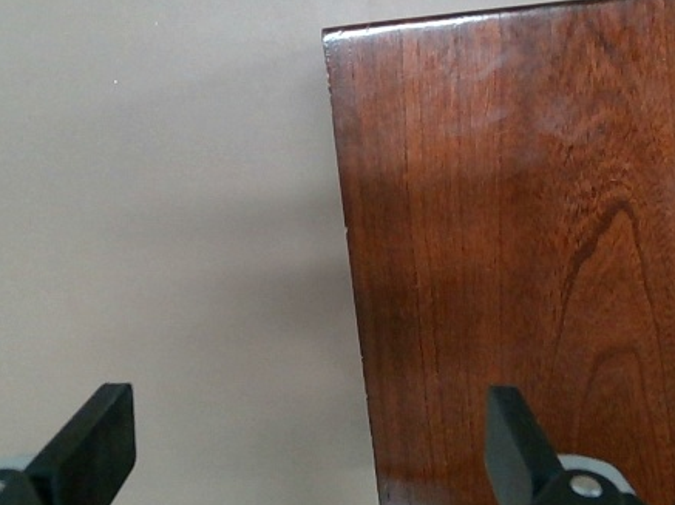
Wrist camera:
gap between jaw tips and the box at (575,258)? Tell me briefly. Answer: Roughly 22.9 cm.
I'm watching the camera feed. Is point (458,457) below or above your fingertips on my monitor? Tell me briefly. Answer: In the image, point (458,457) is below the fingertips.
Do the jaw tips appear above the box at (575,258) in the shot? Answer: No.
